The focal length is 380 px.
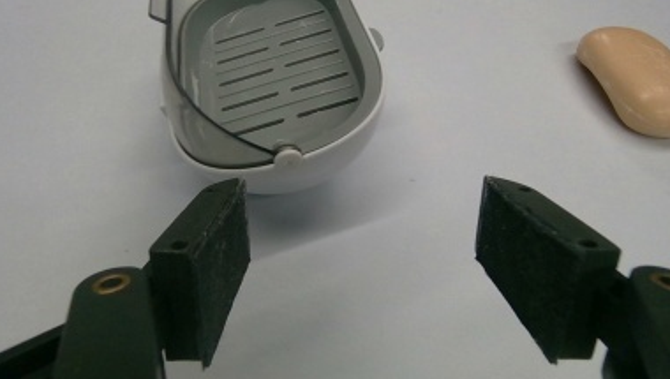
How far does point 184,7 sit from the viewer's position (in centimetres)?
18.9

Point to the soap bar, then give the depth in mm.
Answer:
[651, 80], 224 mm

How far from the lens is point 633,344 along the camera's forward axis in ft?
0.203

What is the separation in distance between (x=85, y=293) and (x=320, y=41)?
15.3 cm

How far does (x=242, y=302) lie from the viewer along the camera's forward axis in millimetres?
148

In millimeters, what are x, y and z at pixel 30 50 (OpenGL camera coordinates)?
(-175, 80, -210)

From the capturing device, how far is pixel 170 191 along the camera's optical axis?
17.1 centimetres

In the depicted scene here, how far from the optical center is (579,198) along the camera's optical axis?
19.8cm

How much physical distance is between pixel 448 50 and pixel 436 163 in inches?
3.99

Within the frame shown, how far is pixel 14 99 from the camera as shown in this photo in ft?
0.618

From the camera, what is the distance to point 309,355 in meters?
0.140

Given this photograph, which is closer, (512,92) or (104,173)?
(104,173)

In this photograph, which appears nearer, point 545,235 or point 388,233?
point 545,235

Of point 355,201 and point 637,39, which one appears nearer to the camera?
point 355,201

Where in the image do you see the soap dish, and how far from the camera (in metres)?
(272, 76), 0.177 metres

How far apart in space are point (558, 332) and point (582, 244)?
0.017m

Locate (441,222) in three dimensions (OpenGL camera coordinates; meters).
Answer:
(0.050, -0.016, -0.180)

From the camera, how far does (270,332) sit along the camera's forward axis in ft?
0.469

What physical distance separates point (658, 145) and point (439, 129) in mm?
133
